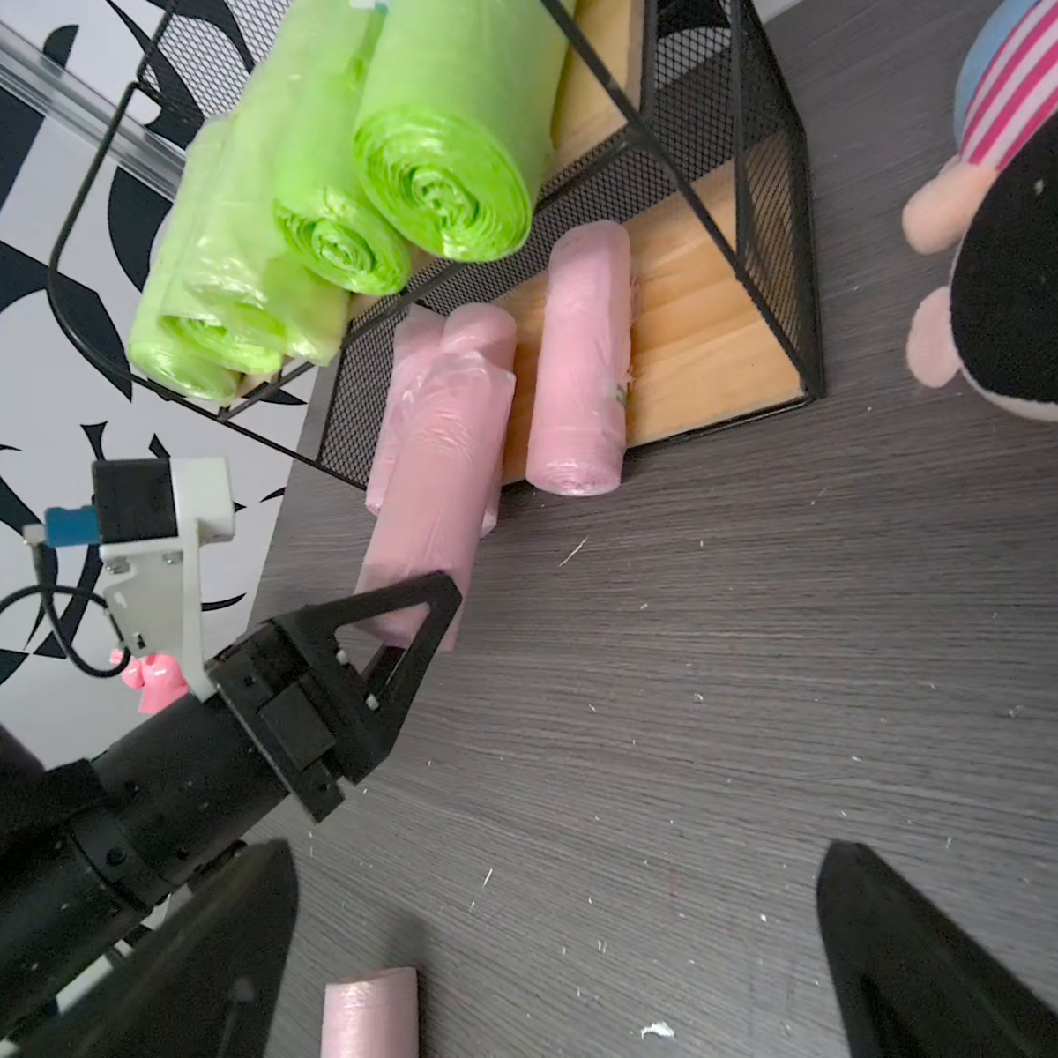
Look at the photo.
Can you tell me which is farther away, the green roll @ [465, 71] or the pink roll @ [577, 443]?
The pink roll
I need the length of the pink roll @ [577, 443].
14.3 centimeters
